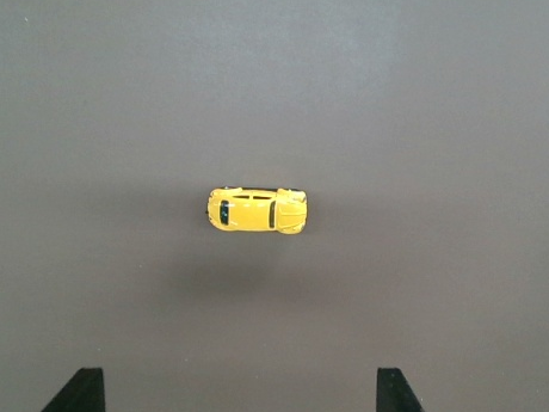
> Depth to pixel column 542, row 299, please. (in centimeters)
About 53.4 cm.
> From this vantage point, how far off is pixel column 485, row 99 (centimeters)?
It's about 48.1 cm away.
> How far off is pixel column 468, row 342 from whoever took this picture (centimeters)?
Pixel column 468, row 342 sits about 54.4 cm away.
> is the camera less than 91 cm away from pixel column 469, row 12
yes
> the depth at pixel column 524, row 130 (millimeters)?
490 mm.
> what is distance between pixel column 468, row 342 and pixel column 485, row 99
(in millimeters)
~278 mm
